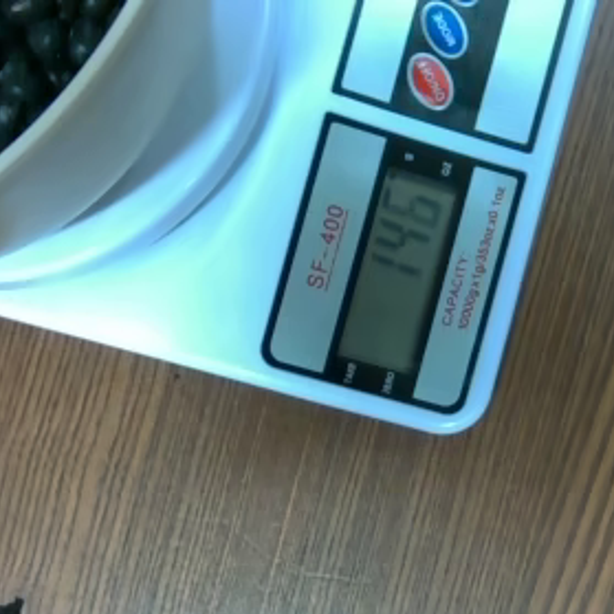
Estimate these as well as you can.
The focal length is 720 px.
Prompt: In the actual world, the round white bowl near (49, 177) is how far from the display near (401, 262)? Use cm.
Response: 9.4 cm

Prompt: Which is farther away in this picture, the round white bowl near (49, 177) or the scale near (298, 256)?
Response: the scale

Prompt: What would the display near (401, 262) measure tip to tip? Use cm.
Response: 5.0 cm

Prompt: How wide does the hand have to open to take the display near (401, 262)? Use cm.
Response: 2.0 cm

